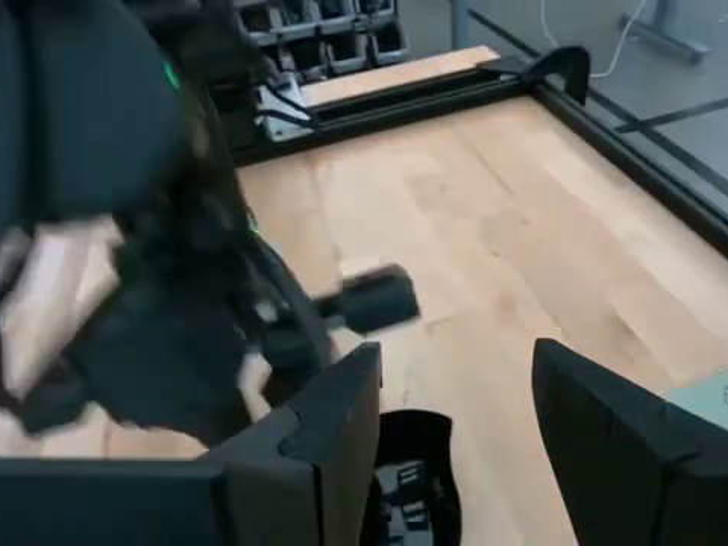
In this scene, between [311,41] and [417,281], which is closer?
[417,281]

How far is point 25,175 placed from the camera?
0.439 ft

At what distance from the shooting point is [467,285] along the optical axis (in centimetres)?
39.9

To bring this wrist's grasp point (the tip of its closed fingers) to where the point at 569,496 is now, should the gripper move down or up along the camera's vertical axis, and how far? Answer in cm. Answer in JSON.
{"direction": "down", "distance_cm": 2.1}

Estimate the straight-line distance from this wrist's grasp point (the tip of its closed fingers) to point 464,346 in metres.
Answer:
0.257

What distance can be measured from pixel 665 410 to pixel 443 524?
231 millimetres

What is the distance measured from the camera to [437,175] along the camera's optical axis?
51.9 centimetres

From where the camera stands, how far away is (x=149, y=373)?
18.7 cm

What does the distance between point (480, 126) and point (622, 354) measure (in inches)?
13.51

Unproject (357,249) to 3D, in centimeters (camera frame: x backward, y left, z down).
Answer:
(-45.4, 0.5, -2.1)

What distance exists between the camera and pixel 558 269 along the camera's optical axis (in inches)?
15.62

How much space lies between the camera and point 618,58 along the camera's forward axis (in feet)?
8.351

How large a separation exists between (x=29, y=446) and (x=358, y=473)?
0.370m

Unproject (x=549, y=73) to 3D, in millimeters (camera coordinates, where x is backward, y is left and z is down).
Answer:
(-604, -236, -253)

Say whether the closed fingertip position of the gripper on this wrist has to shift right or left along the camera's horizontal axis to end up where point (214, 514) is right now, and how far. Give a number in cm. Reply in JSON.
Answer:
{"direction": "left", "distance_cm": 3.1}

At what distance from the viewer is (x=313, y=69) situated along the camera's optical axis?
2.126 meters

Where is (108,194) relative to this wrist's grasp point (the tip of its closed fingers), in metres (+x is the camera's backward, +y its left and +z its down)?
(-0.031, 0.089, -0.040)

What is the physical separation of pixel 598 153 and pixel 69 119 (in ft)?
1.643

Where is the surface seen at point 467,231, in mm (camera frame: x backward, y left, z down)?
(-447, -96, -38)

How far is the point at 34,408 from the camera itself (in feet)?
0.713

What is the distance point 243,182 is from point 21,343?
25.7 centimetres

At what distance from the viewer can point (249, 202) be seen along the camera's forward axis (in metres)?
0.535

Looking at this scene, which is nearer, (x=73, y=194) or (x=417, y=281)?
(x=73, y=194)

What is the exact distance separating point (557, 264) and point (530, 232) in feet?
0.150

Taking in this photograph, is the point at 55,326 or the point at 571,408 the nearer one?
the point at 571,408

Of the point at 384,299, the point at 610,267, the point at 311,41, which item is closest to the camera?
the point at 384,299

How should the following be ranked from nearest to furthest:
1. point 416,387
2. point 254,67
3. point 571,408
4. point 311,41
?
point 571,408
point 416,387
point 254,67
point 311,41
